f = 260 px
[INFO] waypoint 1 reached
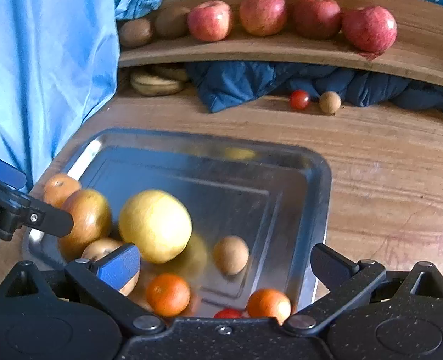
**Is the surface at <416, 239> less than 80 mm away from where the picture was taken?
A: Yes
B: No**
B: No

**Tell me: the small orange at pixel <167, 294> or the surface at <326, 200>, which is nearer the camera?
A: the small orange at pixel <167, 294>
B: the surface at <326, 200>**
A: the small orange at pixel <167, 294>

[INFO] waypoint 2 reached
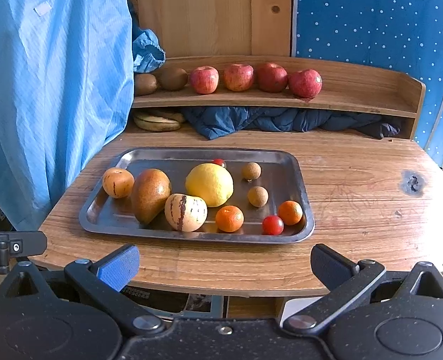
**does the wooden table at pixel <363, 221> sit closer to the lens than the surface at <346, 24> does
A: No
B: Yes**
B: Yes

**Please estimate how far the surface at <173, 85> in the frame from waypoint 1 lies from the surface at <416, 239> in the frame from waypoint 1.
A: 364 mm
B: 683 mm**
A: 364 mm

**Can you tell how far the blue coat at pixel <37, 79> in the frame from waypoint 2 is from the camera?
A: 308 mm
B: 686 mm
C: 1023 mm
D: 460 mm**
A: 308 mm

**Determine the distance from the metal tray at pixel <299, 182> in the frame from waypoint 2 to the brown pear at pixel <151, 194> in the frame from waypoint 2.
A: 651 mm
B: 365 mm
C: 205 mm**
C: 205 mm

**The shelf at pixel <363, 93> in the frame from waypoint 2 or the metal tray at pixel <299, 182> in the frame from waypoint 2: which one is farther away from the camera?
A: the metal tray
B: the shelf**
B: the shelf

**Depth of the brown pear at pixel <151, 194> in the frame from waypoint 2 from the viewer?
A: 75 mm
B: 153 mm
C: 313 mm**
C: 313 mm

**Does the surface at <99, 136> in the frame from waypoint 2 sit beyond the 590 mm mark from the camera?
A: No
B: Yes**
A: No

